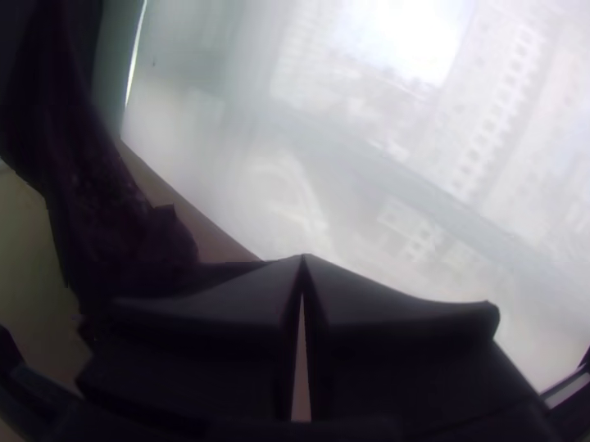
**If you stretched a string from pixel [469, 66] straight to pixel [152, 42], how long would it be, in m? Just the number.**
1.000

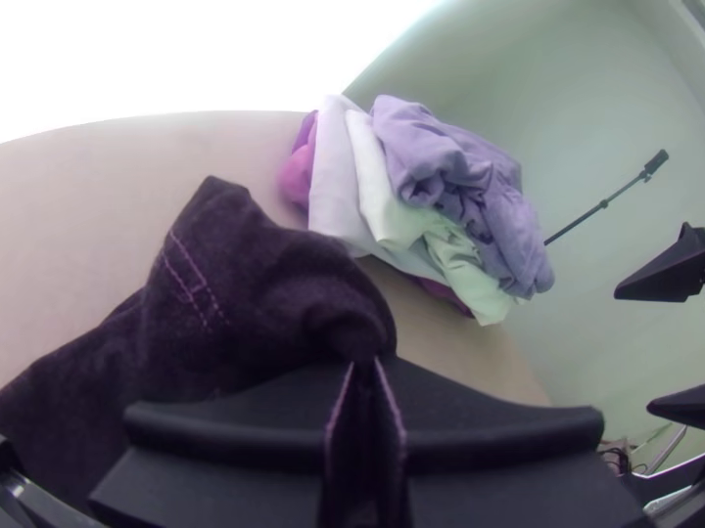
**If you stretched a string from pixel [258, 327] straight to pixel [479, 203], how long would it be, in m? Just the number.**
0.258

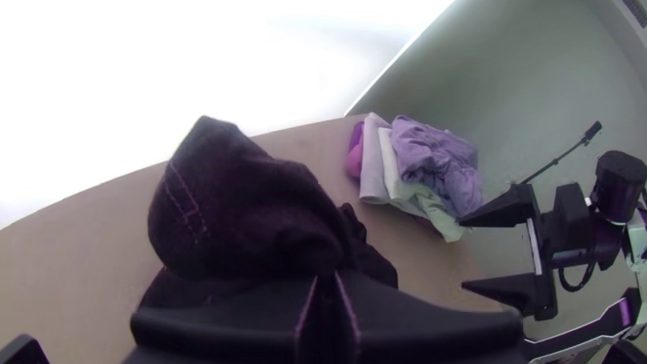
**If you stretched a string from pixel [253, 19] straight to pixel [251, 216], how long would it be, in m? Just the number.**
0.537

